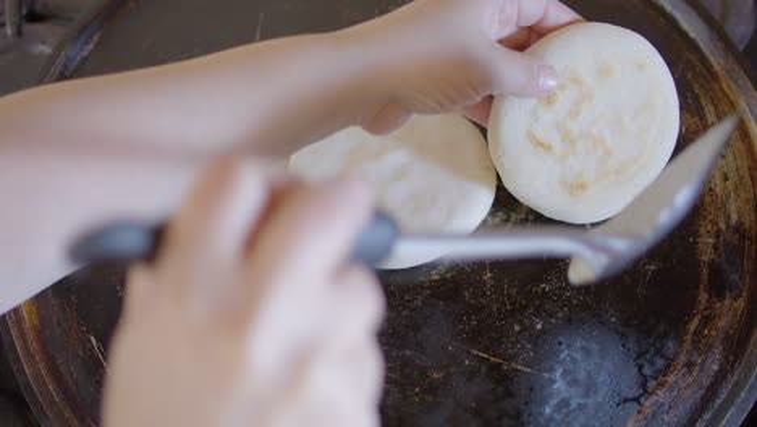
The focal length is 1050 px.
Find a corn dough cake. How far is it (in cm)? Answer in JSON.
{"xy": [413, 175], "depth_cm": 56.6}
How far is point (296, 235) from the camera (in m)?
0.314
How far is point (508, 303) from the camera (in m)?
0.563
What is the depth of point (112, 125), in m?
0.462
